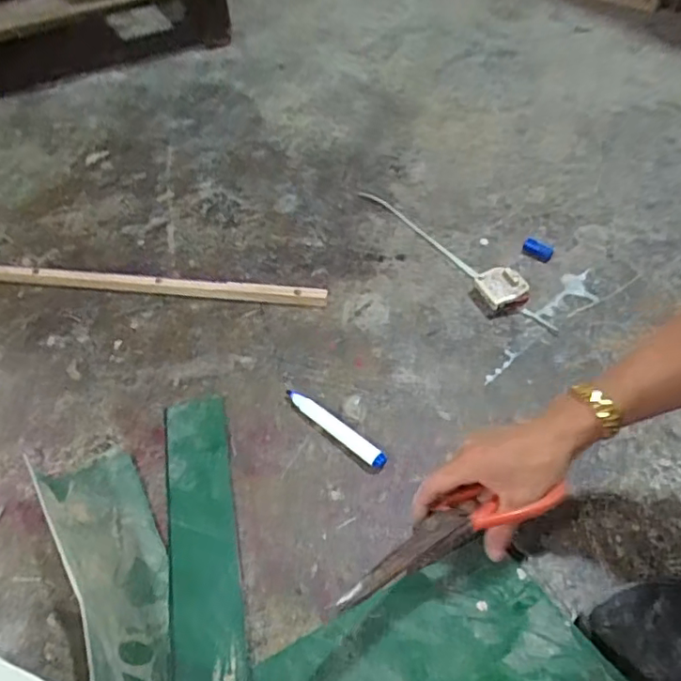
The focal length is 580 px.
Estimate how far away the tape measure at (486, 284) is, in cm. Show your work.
Edges: (367, 192), (501, 315)
Physical span across the view ≈ 23.3 cm
Apparent span = √((501 - 367)² + (315 - 192)²) = 182 px
Depth = focal length × physical span / apparent span = 580 × 23.3 / 182 = 74.3 cm
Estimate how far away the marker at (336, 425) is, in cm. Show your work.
Edges: (286, 392), (384, 465)
Physical span across the view ≈ 12.6 cm
Apparent span = √((384 - 286)² + (465 - 392)²) = 122 px
Depth = focal length × physical span / apparent span = 580 × 12.6 / 122 = 59.9 cm
